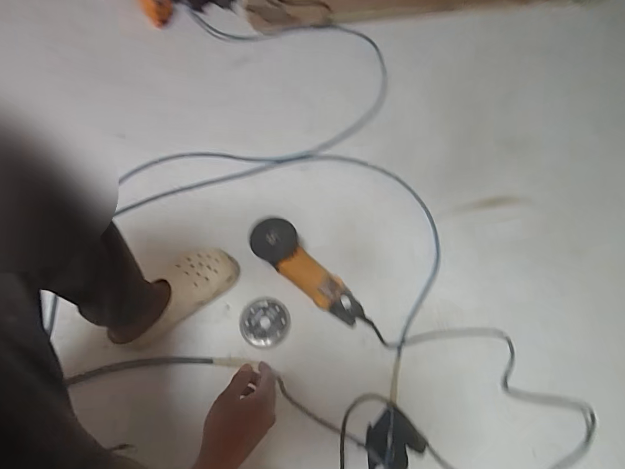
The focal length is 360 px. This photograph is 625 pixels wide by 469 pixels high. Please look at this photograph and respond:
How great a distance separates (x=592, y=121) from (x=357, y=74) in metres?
0.64

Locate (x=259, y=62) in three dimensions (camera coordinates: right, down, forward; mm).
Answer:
(-154, -504, 1048)

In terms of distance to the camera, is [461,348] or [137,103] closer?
[461,348]

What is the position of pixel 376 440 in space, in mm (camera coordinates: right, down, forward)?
(112, 362, 628)

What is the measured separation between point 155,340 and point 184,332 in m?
0.06

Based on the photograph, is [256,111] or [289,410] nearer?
[289,410]

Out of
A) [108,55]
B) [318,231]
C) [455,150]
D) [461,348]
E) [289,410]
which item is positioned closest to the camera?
[289,410]

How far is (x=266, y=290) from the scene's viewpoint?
745 mm

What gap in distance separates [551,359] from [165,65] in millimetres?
1288

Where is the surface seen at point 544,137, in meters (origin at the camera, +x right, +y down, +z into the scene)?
(0.627, -0.262, 0.965)

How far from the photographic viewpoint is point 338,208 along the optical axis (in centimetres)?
83.5

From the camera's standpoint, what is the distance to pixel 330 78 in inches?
40.80

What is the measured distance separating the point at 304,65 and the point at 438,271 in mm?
708

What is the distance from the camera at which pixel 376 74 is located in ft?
3.23

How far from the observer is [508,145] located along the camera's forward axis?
1.00 metres

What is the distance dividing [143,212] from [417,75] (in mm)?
779

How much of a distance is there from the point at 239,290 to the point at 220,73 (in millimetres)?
683

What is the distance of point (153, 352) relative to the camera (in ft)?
2.25

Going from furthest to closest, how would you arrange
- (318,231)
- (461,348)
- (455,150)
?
(455,150), (318,231), (461,348)

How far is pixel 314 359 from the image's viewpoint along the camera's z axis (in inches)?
26.97

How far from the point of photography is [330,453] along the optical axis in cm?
60.2

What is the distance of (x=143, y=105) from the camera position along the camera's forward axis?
3.293ft

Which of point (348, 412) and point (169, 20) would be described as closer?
point (348, 412)
